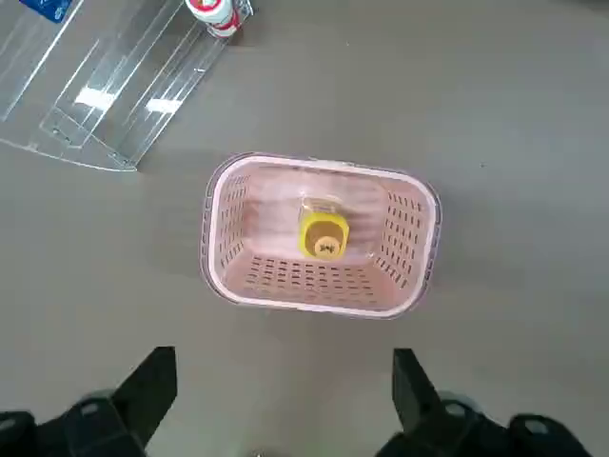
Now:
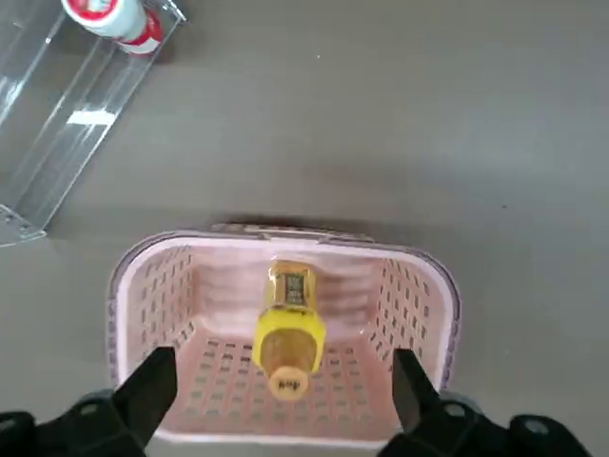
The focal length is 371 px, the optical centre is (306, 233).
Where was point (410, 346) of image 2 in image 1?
[406, 253]
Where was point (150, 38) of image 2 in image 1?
[232, 25]
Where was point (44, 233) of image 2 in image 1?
[135, 169]
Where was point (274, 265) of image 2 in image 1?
[308, 200]
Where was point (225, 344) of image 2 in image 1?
[266, 259]
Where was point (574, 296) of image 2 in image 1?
[536, 240]
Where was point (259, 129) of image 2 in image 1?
[301, 97]
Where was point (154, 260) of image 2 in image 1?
[234, 176]
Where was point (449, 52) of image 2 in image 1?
[445, 46]
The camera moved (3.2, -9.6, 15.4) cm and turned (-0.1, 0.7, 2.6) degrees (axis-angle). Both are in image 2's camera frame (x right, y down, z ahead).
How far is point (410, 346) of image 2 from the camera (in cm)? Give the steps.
Same point in image 1: (406, 253)
Lens distortion: small
Corrected for the turn = (406, 253) rotated by (0.1, -0.7, -2.6) degrees = (402, 248)
Shift in y = 248 - 346 = -98 px
Pixels from centre = 248 - 233 = 15 px
Depth = (focal length · move down - pixels from centre · move ahead) / shift = (371 · (-9.6) - 15 · 15.4) / (-98) = (-3561.6 - 231) / (-98) = -3792.6 / (-98) = 38.7 cm
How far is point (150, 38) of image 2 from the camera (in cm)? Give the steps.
Same point in image 1: (232, 25)
Lens distortion: small
Corrected for the turn = (232, 25) rotated by (0.1, -0.7, -2.6) degrees = (218, 27)
Shift in x = 218 - 150 = 68 px
Pixels from centre = 218 - 306 = -88 px
Depth = (focal length · move right - pixels from centre · move ahead) / shift = (371 · 3.2 - (-88) · 15.4) / 68 = (1187.2 - (-1355.2)) / 68 = 2542.4 / 68 = 37.4 cm
